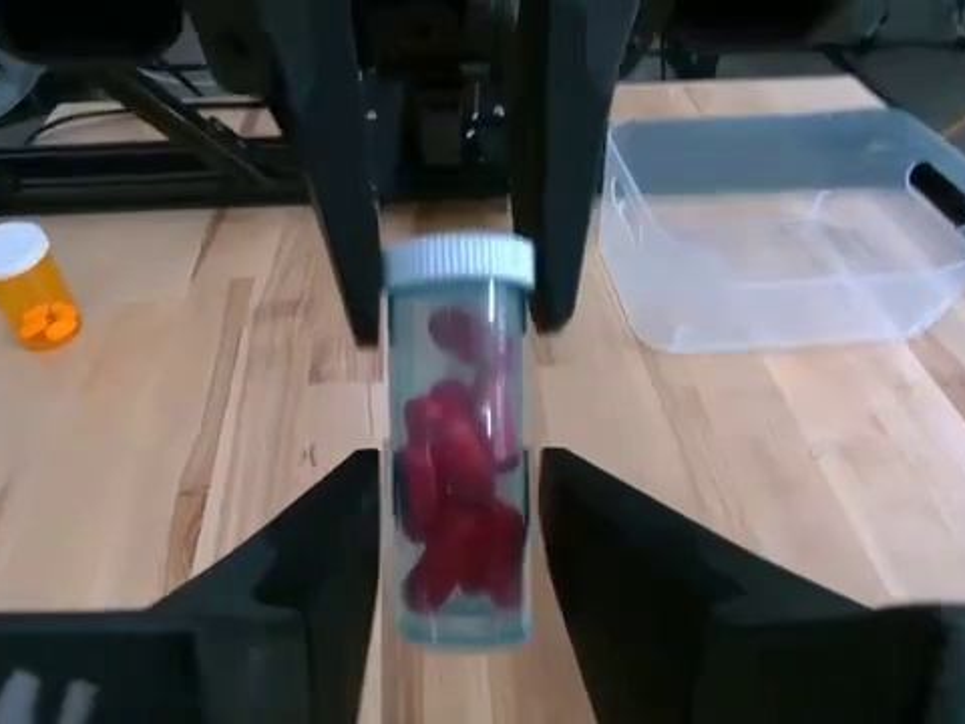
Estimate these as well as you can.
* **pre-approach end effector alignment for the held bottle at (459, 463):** Left by 0.1 in, up by 0.3 in.
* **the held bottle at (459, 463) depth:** 3.7 in.
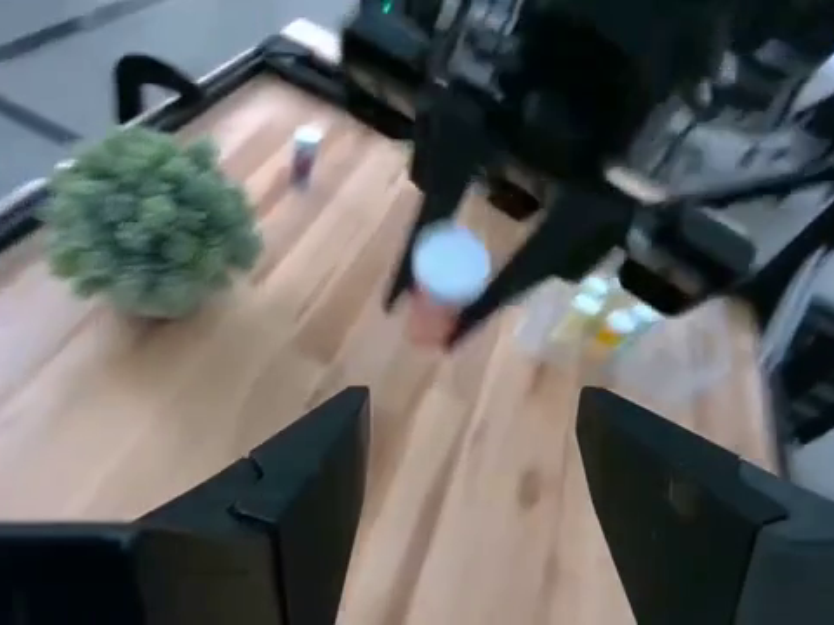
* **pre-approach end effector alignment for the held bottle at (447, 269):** Left by 0.2 in, up by 0.2 in.
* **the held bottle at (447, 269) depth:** 7.5 in.
